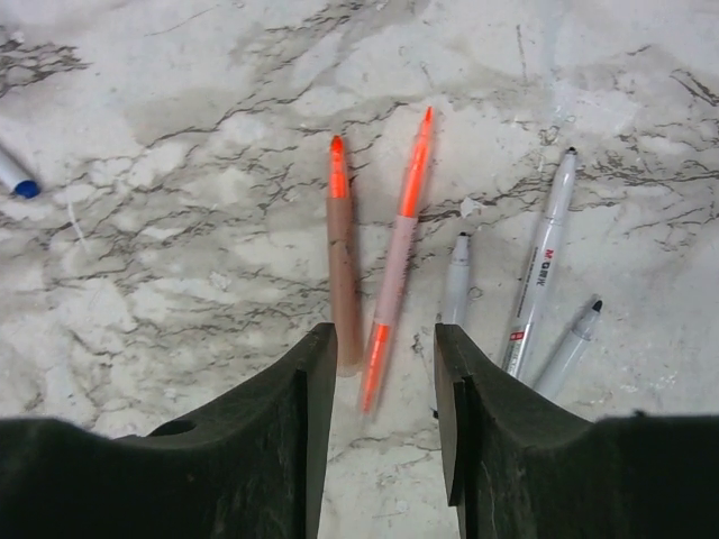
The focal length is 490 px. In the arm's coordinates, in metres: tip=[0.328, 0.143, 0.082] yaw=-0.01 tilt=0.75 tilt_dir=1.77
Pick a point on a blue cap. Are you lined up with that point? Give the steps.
Blue cap: at (26, 190)
Going straight down, the gripper lands at: (420, 291)
Gap right in the image ≈ -0.192 m
Gap up in the image ≈ 0.045 m
Image right, in the arm's axes = (cos(yaw), sin(yaw)) = (cos(-0.01), sin(-0.01)) = (1.000, -0.010)
Image up, in the arm's axes = (-sin(yaw), cos(yaw)) = (0.010, 1.000)
Move = gap right × image right + gap up × image up = -0.192 × (1.000, -0.010) + 0.045 × (0.010, 1.000) = (-0.192, 0.047) m
Goal = tip + move = (0.328, 0.143) + (-0.192, 0.047) = (0.136, 0.190) m
Length of the move = √((-0.192)² + 0.047²) = 0.198 m
Lined up (within 0.02 m)? 0.198 ≥ 0.02, so no
